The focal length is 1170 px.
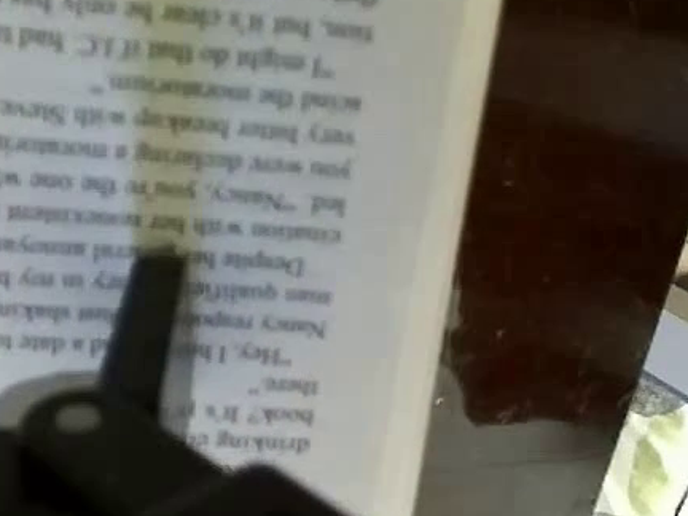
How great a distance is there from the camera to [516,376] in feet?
1.074

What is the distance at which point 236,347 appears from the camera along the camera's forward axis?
0.167m

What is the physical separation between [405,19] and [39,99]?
1.94 inches

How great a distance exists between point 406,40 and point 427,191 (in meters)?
0.022

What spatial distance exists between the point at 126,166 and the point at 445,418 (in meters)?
0.178

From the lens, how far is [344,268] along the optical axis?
16.5 cm

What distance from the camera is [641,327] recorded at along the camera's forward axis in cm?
35.7

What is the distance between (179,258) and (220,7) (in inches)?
1.31

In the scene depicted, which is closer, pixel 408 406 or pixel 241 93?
pixel 241 93

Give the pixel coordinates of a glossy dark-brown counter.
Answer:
[604,125]

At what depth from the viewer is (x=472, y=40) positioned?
6.16 inches

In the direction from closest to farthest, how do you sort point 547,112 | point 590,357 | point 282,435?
1. point 282,435
2. point 547,112
3. point 590,357

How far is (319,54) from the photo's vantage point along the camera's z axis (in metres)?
0.152

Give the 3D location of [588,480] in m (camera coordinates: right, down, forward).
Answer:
(0.074, 0.067, 0.369)

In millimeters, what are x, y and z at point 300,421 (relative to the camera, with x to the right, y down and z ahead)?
(-7, 24, 174)

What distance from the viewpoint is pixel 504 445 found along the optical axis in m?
0.335

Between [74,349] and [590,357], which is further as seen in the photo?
[590,357]

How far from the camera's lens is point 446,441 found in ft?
1.046
